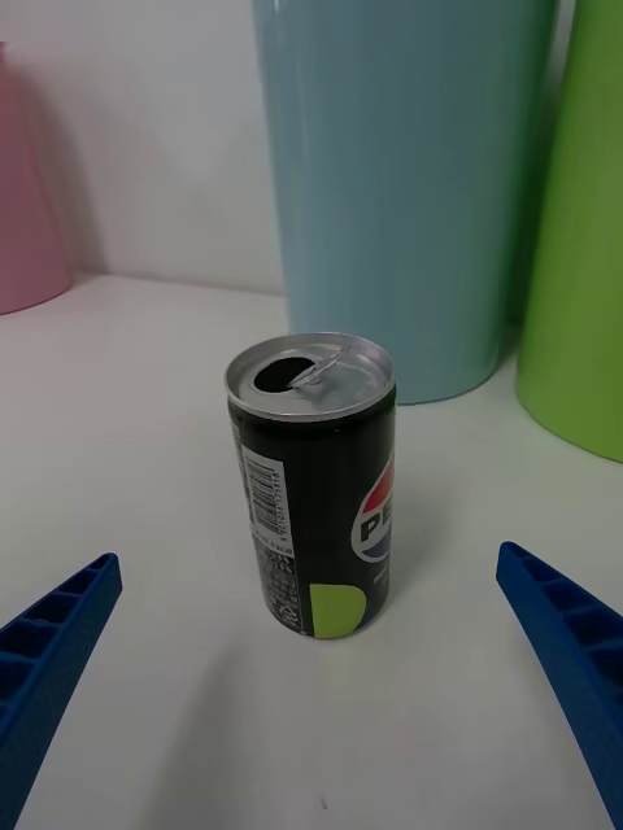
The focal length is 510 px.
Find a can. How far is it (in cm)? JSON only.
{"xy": [317, 486], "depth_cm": 14.7}
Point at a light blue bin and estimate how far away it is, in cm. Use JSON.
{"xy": [403, 183], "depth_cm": 24.6}
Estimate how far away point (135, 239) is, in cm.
54.1
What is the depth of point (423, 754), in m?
0.158
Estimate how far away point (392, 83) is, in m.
0.222
